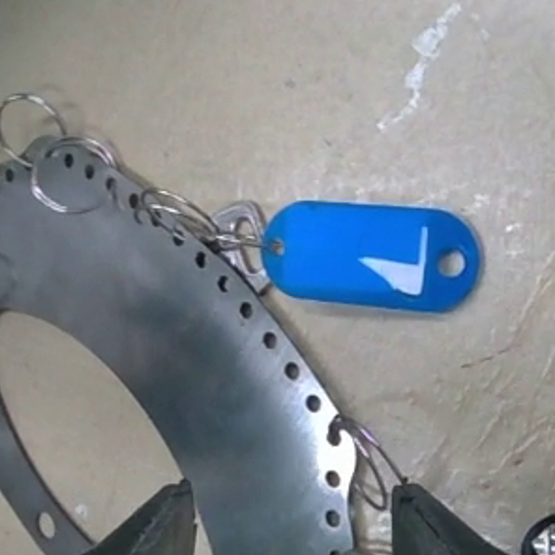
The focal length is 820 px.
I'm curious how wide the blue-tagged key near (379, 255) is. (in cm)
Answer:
Roughly 2.1 cm.
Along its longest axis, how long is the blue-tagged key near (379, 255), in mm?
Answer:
Roughly 49 mm.
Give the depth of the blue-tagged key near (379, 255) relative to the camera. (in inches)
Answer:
Roughly 6.9 in.
